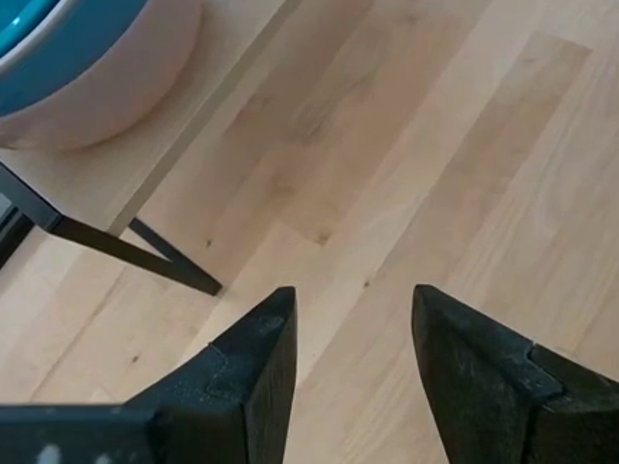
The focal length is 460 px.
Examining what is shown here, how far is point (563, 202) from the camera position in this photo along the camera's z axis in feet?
1.10

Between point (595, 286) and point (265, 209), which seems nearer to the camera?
point (595, 286)

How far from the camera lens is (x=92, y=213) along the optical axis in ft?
0.82

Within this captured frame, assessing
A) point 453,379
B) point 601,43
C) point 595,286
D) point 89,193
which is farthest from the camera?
point 601,43

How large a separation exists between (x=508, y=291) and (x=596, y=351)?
66 millimetres

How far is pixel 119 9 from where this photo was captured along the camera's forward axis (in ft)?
0.60

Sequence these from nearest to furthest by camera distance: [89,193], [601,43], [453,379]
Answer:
[453,379], [89,193], [601,43]

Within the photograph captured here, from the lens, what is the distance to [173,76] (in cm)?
24.1

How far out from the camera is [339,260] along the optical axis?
36.3 cm

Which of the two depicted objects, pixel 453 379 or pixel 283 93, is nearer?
pixel 453 379

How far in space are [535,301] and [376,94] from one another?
0.689ft

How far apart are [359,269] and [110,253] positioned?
0.18 m

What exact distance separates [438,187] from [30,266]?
373mm

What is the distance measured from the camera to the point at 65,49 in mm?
178

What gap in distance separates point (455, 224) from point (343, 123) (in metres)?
0.13

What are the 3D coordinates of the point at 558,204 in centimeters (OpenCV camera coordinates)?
(18.3, -2.0, 33.5)

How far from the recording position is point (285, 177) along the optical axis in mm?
396

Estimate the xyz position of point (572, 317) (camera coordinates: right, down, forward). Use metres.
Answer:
(0.180, 0.059, 0.311)

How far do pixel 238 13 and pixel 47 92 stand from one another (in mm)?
125

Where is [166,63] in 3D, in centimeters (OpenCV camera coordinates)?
(-7.0, -8.3, 22.8)

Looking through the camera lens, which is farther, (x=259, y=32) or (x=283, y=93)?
(x=283, y=93)

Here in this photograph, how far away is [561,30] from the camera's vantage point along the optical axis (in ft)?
1.23

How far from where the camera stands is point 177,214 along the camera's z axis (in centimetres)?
41.0
